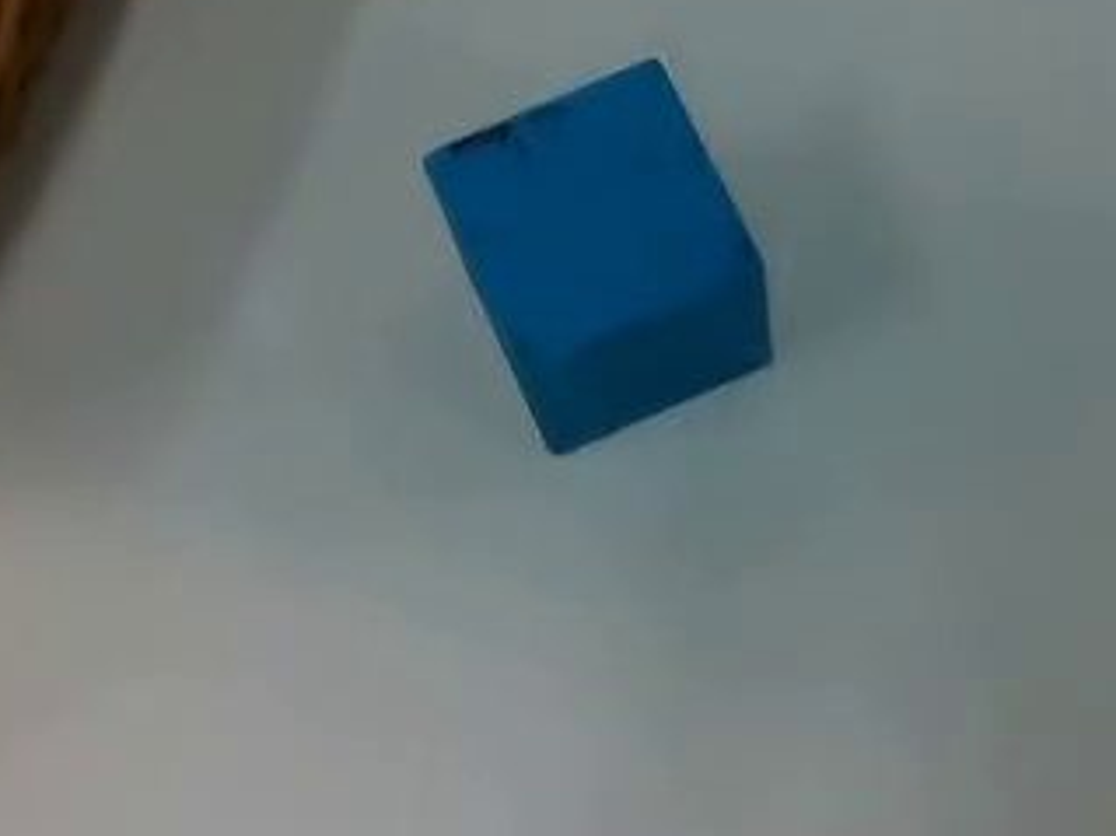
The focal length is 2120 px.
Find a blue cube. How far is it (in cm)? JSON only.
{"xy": [613, 267], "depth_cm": 38.9}
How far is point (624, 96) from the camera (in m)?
0.401
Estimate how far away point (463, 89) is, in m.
0.458
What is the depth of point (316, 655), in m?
0.418
